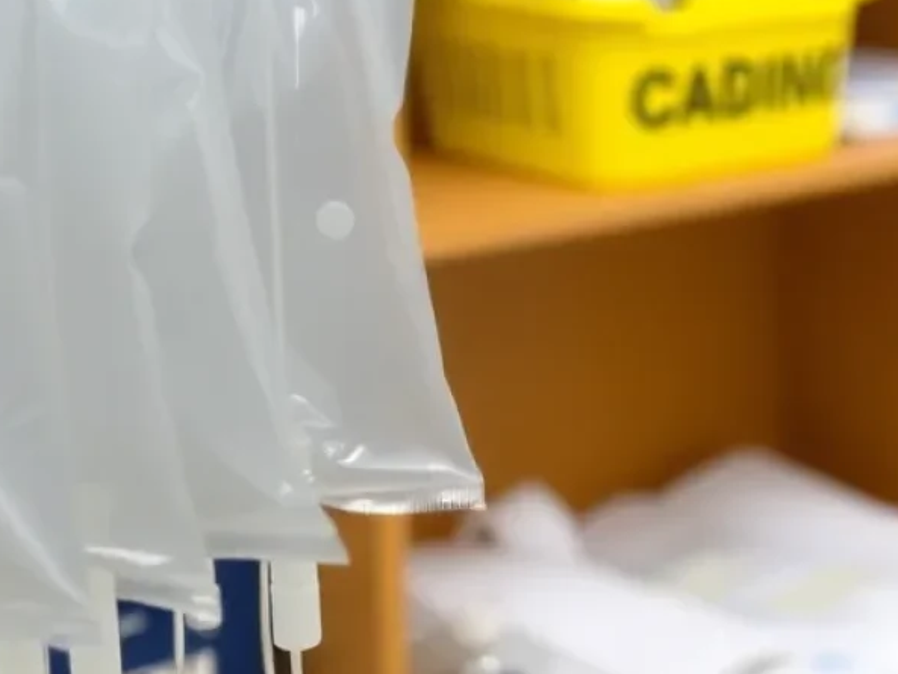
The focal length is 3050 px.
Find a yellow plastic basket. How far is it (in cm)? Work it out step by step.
Position in the image: (638, 76)
Edge pixels: (420, 85), (845, 64)
Span in the image = √((845 − 420)² + (85 − 64)²) = 426 px
True span ≈ 26.6 cm
Depth = focal length × true span ÷ span in the image = 3050 × 26.6 ÷ 426 = 190.4 cm
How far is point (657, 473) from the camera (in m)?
2.330
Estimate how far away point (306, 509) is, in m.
1.130
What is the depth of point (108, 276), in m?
1.098
